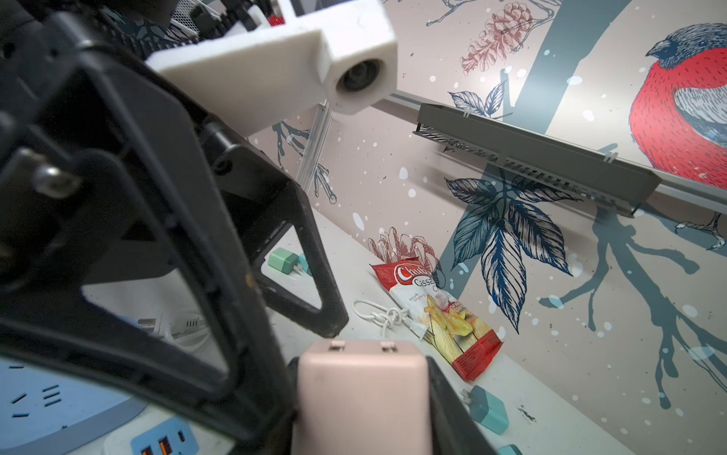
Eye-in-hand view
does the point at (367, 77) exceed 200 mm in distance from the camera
no

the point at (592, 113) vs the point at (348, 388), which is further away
point at (592, 113)

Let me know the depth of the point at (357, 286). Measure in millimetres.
563

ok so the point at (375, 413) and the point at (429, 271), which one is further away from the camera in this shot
point at (429, 271)

